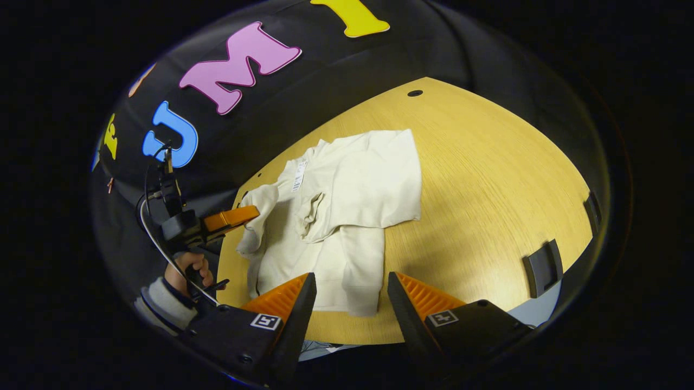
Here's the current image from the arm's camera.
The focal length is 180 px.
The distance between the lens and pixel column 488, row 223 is 17.0 cm.
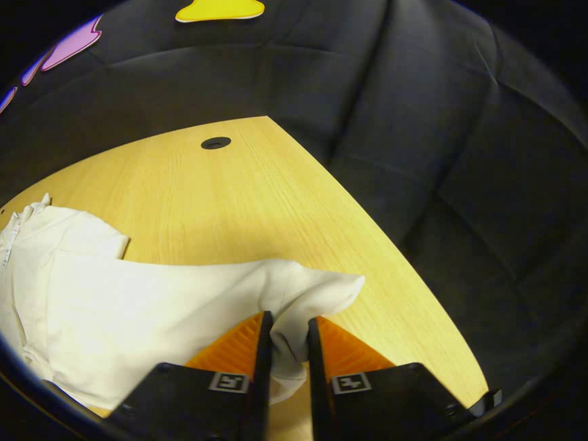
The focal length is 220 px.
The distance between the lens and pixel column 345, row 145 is 50.6 cm.
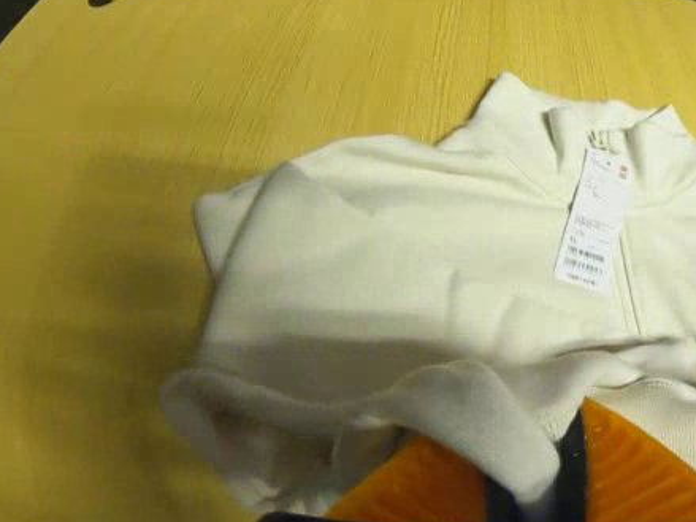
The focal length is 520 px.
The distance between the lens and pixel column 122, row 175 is 34.8 cm.
